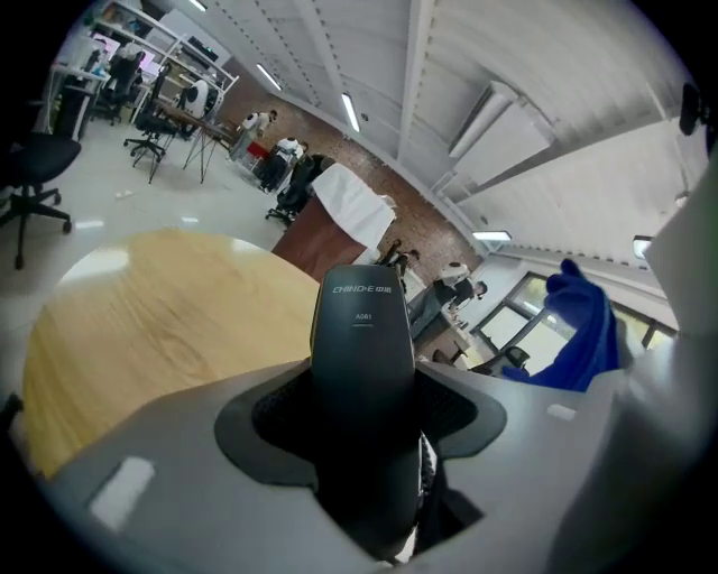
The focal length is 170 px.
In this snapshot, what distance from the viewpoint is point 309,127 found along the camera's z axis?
11.321 ft

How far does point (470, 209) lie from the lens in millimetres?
3194

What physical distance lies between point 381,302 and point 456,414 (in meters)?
0.073

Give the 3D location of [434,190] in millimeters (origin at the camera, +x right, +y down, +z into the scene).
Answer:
(1612, -2026, 3318)

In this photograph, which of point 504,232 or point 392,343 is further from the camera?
point 504,232

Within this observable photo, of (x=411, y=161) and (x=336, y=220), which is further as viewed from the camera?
(x=411, y=161)

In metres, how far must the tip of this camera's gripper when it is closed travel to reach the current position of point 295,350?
0.199

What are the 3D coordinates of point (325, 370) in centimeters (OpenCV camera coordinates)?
(-2.1, 5.2, 9.0)

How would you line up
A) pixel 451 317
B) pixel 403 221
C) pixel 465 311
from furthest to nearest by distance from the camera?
pixel 403 221, pixel 465 311, pixel 451 317

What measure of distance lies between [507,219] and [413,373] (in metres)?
3.695

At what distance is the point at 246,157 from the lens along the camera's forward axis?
335.5 cm

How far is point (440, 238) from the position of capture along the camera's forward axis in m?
3.890

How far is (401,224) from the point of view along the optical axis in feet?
12.799

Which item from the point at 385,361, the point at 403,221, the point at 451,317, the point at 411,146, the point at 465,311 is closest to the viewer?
the point at 385,361

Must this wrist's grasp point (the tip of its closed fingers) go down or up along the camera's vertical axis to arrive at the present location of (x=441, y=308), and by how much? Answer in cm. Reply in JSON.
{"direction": "down", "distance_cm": 29.8}

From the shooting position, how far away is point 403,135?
2.470 metres

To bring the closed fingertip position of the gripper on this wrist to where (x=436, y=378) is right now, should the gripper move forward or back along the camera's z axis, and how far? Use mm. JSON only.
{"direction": "back", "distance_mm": 31}

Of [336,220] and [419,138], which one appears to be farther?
[419,138]

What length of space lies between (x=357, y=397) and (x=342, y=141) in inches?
197.17

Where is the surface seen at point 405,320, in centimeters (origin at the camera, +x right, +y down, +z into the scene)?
(2.7, 2.4, 10.1)

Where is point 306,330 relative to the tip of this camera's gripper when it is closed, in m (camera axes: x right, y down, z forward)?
(-0.114, 0.041, 0.201)

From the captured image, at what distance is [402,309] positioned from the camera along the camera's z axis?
104mm

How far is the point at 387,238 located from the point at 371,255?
0.684 m

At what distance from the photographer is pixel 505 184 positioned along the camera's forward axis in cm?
169.7

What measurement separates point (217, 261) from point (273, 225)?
96.61 inches

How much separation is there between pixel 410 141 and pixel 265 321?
385.3 cm

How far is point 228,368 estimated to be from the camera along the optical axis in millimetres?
163
